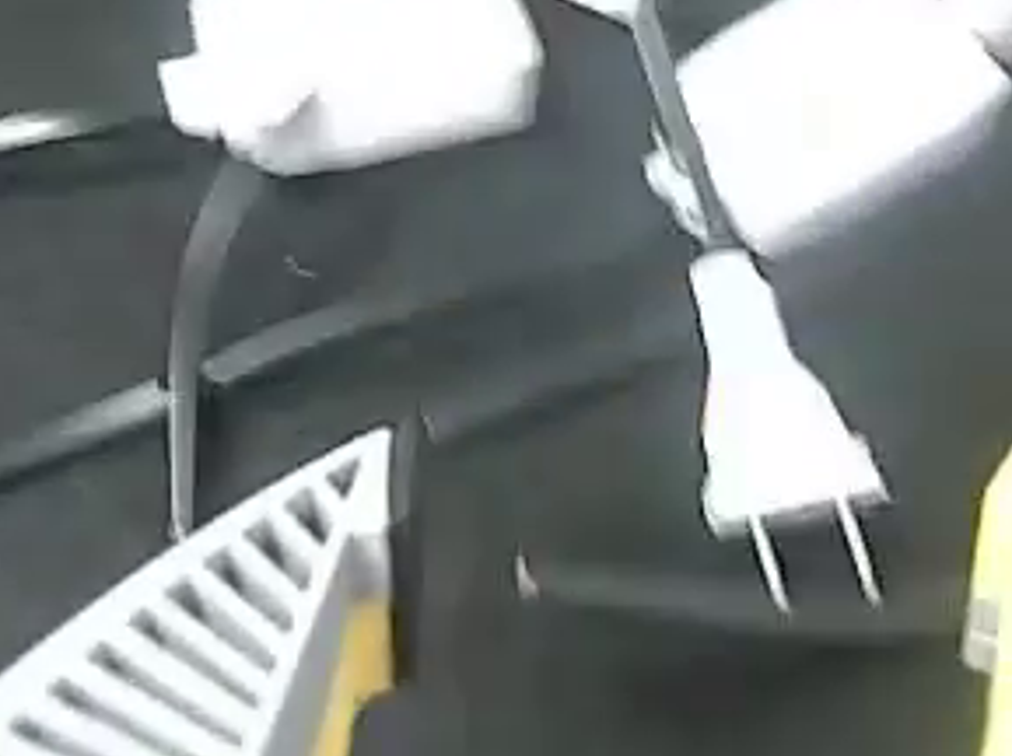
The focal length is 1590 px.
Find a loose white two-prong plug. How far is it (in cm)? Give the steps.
Pixel: (779, 439)
Edge pixels: (700, 434), (844, 426)
Size in pixels = sqrt((844 - 700)**2 + (434 - 426)**2) = 144 px
Real size ~ 2.2 cm
Distance = focal length * real size / size in pixels = 1590 * 2.2 / 144 = 24.3 cm
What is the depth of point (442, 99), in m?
0.264
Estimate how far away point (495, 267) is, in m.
0.259
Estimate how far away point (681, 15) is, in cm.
28.7
